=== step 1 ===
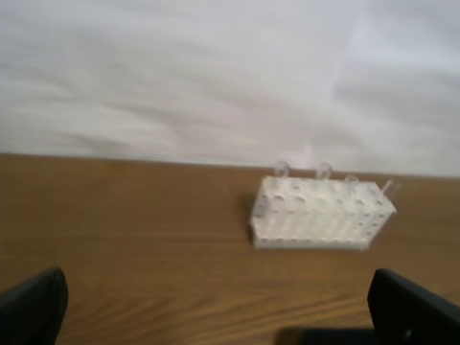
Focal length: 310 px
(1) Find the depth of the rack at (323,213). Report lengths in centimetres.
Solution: Around 42 cm.
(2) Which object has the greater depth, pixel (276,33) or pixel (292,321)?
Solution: Pixel (276,33).
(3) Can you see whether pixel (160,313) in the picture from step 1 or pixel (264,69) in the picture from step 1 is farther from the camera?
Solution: Pixel (264,69) in the picture from step 1.
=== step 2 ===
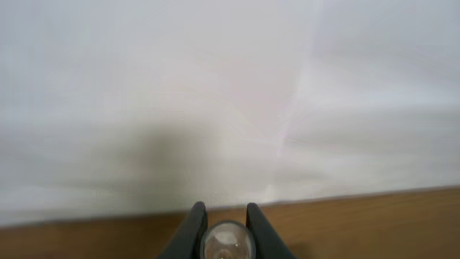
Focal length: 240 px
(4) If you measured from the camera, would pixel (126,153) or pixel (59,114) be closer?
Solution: Pixel (59,114).
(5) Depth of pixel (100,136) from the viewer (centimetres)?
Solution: Around 30 cm.
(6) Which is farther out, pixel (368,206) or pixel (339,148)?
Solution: Pixel (368,206).
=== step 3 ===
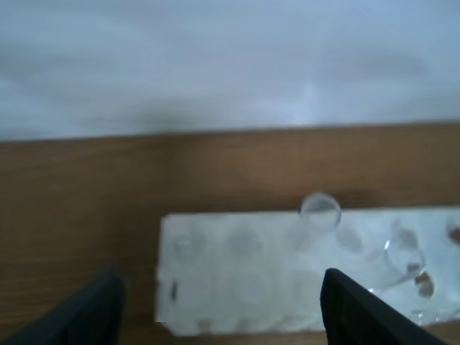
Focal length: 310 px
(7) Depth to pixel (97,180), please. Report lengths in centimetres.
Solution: Around 28 cm.
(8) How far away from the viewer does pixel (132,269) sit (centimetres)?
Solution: Around 24 cm.
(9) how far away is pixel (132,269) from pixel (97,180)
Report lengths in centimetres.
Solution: Around 9 cm.
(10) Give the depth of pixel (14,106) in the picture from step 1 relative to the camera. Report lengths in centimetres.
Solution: Around 46 cm.
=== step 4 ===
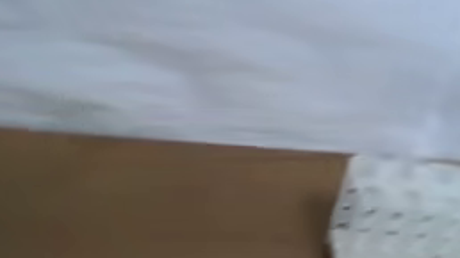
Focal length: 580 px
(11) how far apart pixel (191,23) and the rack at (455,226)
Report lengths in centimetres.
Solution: Around 28 cm.
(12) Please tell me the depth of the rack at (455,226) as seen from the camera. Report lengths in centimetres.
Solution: Around 43 cm.
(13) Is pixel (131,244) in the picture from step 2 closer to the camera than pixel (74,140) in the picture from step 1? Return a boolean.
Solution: True
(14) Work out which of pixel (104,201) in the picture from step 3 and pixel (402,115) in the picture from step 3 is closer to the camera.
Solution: Pixel (104,201) in the picture from step 3.
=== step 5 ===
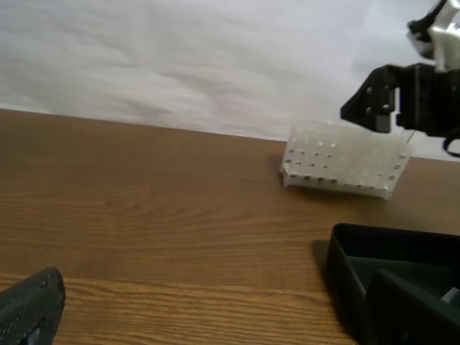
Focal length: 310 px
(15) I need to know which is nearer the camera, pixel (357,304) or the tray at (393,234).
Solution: Pixel (357,304).
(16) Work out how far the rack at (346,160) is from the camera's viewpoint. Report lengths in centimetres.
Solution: Around 49 cm.
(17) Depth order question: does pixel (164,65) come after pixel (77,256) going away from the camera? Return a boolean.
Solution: True
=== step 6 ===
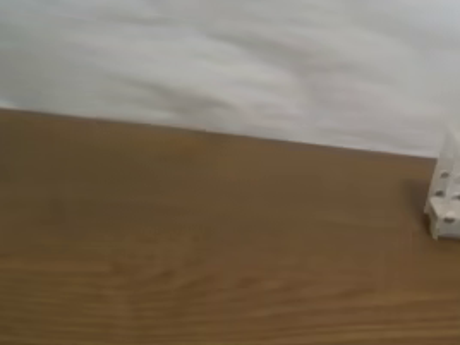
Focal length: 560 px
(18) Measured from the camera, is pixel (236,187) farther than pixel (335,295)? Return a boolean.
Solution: True
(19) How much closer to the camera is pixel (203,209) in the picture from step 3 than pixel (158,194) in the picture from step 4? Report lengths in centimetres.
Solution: 26 cm.
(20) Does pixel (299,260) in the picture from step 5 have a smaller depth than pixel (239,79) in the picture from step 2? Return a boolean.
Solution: False
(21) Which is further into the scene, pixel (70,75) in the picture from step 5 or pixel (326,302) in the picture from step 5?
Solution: Pixel (70,75) in the picture from step 5.
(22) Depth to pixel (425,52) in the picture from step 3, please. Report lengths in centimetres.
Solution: Around 27 cm.
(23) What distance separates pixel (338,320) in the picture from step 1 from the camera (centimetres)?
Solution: Around 39 cm.
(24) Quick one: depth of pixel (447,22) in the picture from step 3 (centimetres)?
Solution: Around 25 cm.
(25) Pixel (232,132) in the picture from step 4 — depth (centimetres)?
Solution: Around 60 cm.
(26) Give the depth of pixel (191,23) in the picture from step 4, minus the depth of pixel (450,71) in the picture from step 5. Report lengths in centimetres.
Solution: 21 cm.
